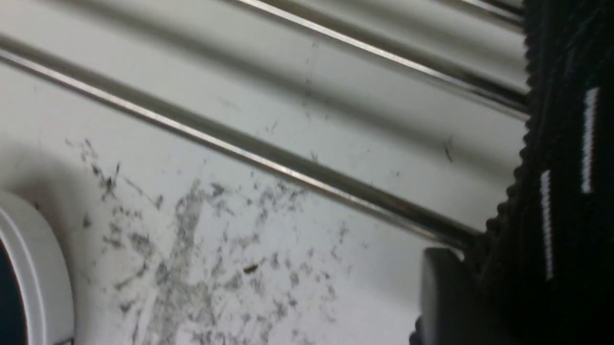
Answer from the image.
How far apart, point to point, are point [418, 86] and point [100, 179]?
A. 7.5 in
B. 3.7 in
=> A
Any idea how far point [21, 303] is from point [81, 252]?
A. 1.7 in
B. 1.1 in
=> A
Between point [81, 252] and point [21, 303], which is nearer the lens?
A. point [81, 252]
B. point [21, 303]
=> B
Can you tell if point [237, 274] is more than 7 in away from the camera?
A. No
B. Yes
=> B
For this image, determine the depth of point [100, 179].
A. 9.7 in
B. 17.2 in
C. 30.5 in
D. 5.5 in
=> A
Find the depth of point [418, 86].
A. 33.3 in
B. 18.5 in
C. 10.3 in
=> C
